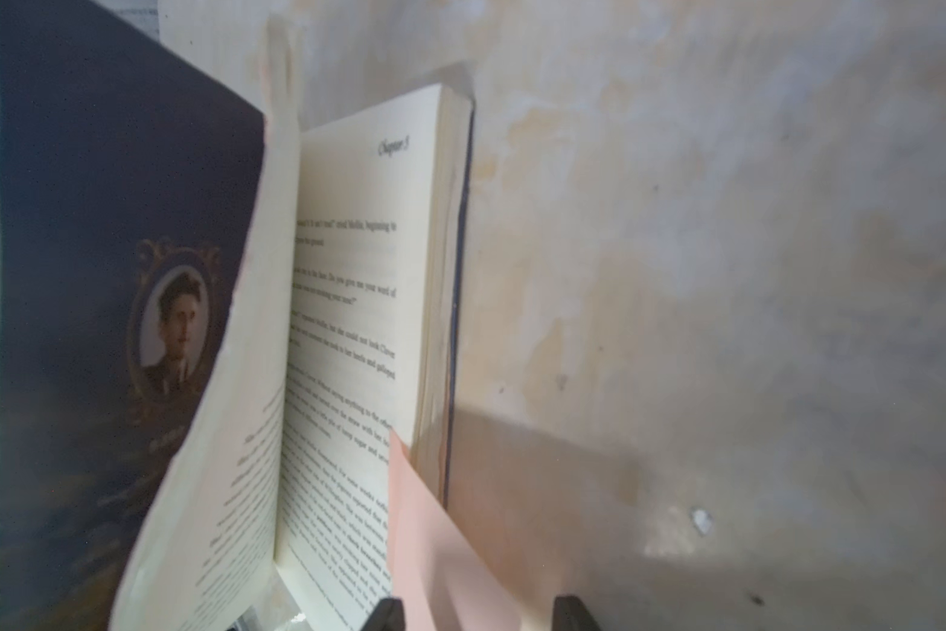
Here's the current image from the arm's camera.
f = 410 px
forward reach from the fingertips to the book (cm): 4
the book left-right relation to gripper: left
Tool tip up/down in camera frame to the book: up
